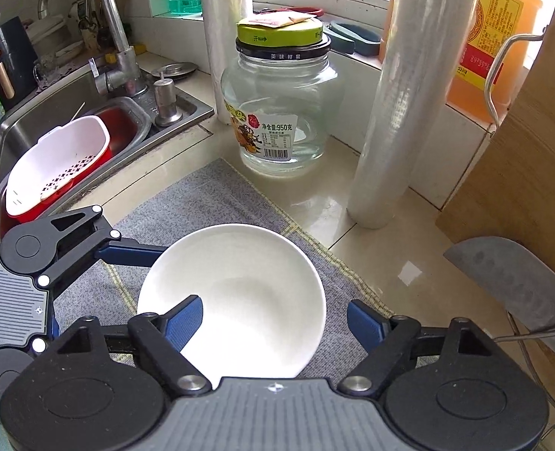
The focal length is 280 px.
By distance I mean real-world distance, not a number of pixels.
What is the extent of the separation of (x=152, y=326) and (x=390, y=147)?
0.181 meters

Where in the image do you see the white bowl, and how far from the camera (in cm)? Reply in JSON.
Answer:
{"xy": [232, 298], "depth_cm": 19.6}

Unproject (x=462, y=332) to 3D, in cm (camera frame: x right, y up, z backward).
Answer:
(6.4, -3.6, -7.6)

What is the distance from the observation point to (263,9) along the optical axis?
36.1 cm

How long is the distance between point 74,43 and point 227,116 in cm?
100.8

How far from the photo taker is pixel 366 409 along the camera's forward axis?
0.143 ft

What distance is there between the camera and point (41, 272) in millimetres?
115

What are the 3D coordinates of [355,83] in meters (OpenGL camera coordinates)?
(0.080, 0.147, -0.255)

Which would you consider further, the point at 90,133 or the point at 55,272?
the point at 90,133

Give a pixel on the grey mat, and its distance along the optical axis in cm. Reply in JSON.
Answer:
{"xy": [209, 200], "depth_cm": 26.6}

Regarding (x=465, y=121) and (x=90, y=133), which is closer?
(x=465, y=121)

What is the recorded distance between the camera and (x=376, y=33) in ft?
0.902

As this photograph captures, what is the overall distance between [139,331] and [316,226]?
194 mm

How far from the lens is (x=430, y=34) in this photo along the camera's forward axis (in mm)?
110

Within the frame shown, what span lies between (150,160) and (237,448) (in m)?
0.334

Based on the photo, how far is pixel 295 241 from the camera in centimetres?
23.9

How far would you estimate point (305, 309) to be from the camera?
0.531 feet

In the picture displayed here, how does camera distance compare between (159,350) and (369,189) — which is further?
(369,189)

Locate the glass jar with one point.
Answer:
[281,102]

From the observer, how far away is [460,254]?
0.169 m
